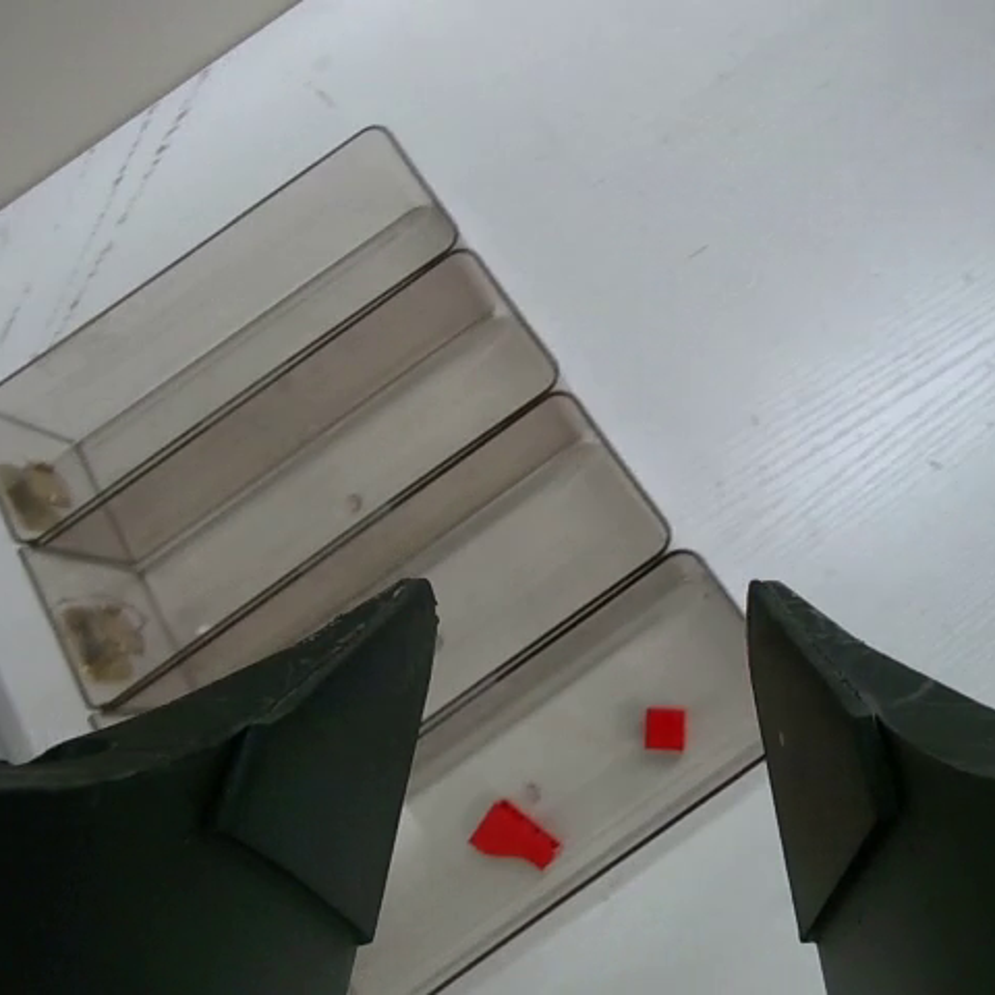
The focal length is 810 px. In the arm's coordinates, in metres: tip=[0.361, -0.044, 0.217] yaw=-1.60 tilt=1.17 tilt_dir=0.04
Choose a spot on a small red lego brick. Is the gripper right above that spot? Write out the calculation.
Small red lego brick: at (506, 834)
Where the gripper would land: (678, 676)
Offset right in the image ≈ -0.069 m
Offset up in the image ≈ -0.063 m
Image right, in the arm's axes = (cos(yaw), sin(yaw)) = (cos(-1.60), sin(-1.60)) = (-0.029, -1.000)
Image up, in the arm's axes = (-sin(yaw), cos(yaw)) = (1.000, -0.029)
Move = offset right · image right + offset up · image up = -0.069 · (-0.029, -1.000) + (-0.063) · (1.000, -0.029) = (-0.061, 0.071) m
Goal = tip + move = (0.361, -0.044) + (-0.061, 0.071) = (0.300, 0.027) m
Distance to move = √((-0.061)² + 0.071²) = 0.094 m
Lined up (within 0.02 m)? 0.094 ≥ 0.02, so no
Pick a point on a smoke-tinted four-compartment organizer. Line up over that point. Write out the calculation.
Smoke-tinted four-compartment organizer: at (322, 415)
Where the gripper would land: (678, 676)
Offset right in the image ≈ -0.171 m
Offset up in the image ≈ 0.126 m
Image right, in the arm's axes = (cos(yaw), sin(yaw)) = (cos(-1.60), sin(-1.60)) = (-0.029, -1.000)
Image up, in the arm's axes = (-sin(yaw), cos(yaw)) = (1.000, -0.029)
Move = offset right · image right + offset up · image up = -0.171 · (-0.029, -1.000) + 0.126 · (1.000, -0.029) = (0.131, 0.167) m
Goal = tip + move = (0.361, -0.044) + (0.131, 0.167) = (0.492, 0.123) m
Distance to move = √(0.131² + 0.167²) = 0.212 m
Lined up already (within 0.02 m)? 0.212 ≥ 0.02, so no
